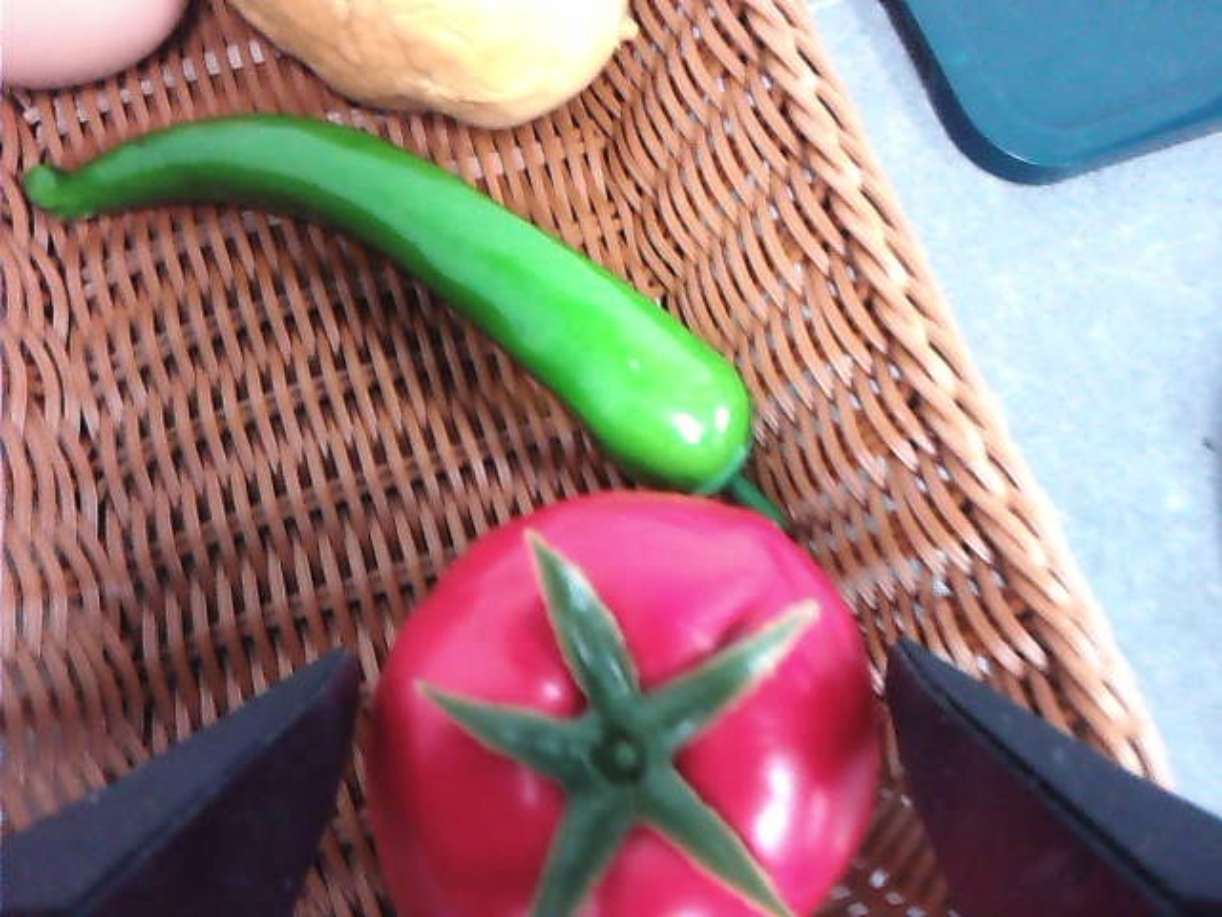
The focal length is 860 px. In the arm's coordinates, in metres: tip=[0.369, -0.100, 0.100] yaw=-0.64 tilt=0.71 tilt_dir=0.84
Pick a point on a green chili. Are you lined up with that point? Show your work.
Green chili: at (438, 266)
Going straight down, the gripper lands at: (632, 667)
Offset right in the image ≈ -0.036 m
Offset up in the image ≈ 0.084 m
Image right, in the arm's axes = (cos(yaw), sin(yaw)) = (cos(-0.64), sin(-0.64)) = (0.802, -0.597)
Image up, in the arm's axes = (-sin(yaw), cos(yaw)) = (0.597, 0.802)
Move = offset right × image right + offset up × image up = -0.036 × (0.802, -0.597) + 0.084 × (0.597, 0.802) = (0.021, 0.089) m
New position = tip + move = (0.369, -0.100) + (0.021, 0.089) = (0.390, -0.011) m
Distance to move = √(0.021² + 0.089²) = 0.091 m
Lined up (within 0.02 m)? 0.091 ≥ 0.02, so no
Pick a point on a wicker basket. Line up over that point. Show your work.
Wicker basket: at (231, 478)
Going straight down, the gripper lands at: (632, 667)
Offset right in the image ≈ -0.081 m
Offset up in the image ≈ 0.047 m
Image right, in the arm's axes = (cos(yaw), sin(yaw)) = (cos(-0.64), sin(-0.64)) = (0.802, -0.597)
Image up, in the arm's axes = (-sin(yaw), cos(yaw)) = (0.597, 0.802)
Move = offset right × image right + offset up × image up = -0.081 × (0.802, -0.597) + 0.047 × (0.597, 0.802) = (-0.037, 0.086) m
New position = tip + move = (0.369, -0.100) + (-0.037, 0.086) = (0.332, -0.014) m
Distance to move = √((-0.037)² + 0.086²) = 0.094 m
Lined up to begin with (within 0.02 m)? 0.094 ≥ 0.02, so no
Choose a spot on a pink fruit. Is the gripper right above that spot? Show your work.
Pink fruit: at (79, 29)
Going straight down, the gripper lands at: (632, 667)
Offset right in the image ≈ -0.112 m
Offset up in the image ≈ 0.131 m
Image right, in the arm's axes = (cos(yaw), sin(yaw)) = (cos(-0.64), sin(-0.64)) = (0.802, -0.597)
Image up, in the arm's axes = (-sin(yaw), cos(yaw)) = (0.597, 0.802)
Move = offset right × image right + offset up × image up = -0.112 × (0.802, -0.597) + 0.131 × (0.597, 0.802) = (-0.012, 0.172) m
New position = tip + move = (0.369, -0.100) + (-0.012, 0.172) = (0.357, 0.072) m
Distance to move = √((-0.012)² + 0.172²) = 0.172 m
Lined up (within 0.02 m)? 0.172 ≥ 0.02, so no
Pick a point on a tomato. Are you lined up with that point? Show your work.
Tomato: at (623, 715)
Going straight down, the gripper lands at: (632, 667)
Offset right in the image ≈ -0.002 m
Offset up in the image ≈ -0.006 m
Image right, in the arm's axes = (cos(yaw), sin(yaw)) = (cos(-0.64), sin(-0.64)) = (0.802, -0.597)
Image up, in the arm's axes = (-sin(yaw), cos(yaw)) = (0.597, 0.802)
Move = offset right × image right + offset up × image up = -0.002 × (0.802, -0.597) + (-0.006) × (0.597, 0.802) = (-0.005, -0.004) m
New position = tip + move = (0.369, -0.100) + (-0.005, -0.004) = (0.364, -0.104) m
Distance to move = √((-0.005)² + (-0.004)²) = 0.006 m
Lined up (within 0.02 m)? 0.006 < 0.02, so yes
